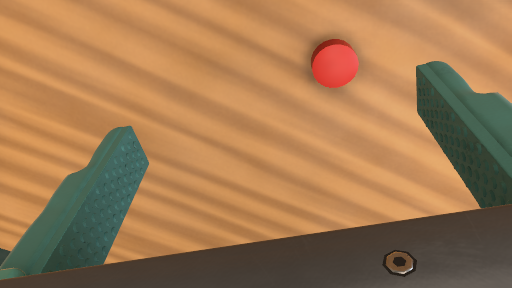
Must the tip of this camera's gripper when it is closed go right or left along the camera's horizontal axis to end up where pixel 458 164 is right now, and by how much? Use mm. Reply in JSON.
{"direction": "right", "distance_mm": 54}

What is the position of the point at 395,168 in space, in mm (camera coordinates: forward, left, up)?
(225, -82, -14)

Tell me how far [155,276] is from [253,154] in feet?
0.517

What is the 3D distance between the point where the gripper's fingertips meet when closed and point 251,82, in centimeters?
5.1

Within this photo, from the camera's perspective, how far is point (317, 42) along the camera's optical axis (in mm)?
185

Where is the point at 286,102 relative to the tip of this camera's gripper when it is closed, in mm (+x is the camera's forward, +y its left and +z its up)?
(51, -10, 12)

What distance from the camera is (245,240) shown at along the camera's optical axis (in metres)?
0.262

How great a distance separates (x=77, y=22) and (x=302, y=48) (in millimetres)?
108

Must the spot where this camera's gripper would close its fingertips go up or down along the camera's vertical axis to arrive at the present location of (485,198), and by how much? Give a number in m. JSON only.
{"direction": "down", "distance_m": 0.024}

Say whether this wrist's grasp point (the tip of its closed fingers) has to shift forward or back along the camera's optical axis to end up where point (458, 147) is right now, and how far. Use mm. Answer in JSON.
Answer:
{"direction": "back", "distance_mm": 41}

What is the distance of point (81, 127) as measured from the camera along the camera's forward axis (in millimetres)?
215

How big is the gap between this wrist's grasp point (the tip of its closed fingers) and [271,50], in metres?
0.051

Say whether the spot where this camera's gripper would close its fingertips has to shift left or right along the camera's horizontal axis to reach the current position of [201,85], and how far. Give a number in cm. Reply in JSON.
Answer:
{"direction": "left", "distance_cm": 3.4}

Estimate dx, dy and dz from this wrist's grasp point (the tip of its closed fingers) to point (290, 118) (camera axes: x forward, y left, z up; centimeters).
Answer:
(5.7, -1.3, 0.4)

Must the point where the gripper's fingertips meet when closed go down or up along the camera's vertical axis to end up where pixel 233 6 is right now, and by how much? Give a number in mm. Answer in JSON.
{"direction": "up", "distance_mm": 53}

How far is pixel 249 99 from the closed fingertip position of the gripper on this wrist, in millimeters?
53

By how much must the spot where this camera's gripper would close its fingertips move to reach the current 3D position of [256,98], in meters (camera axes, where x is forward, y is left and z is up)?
(0.050, 0.005, 0.014)

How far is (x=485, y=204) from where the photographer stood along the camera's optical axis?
0.326 feet

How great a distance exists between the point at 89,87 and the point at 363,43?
142 mm

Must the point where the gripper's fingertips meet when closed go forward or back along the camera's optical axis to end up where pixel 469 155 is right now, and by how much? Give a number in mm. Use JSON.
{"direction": "back", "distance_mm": 49}
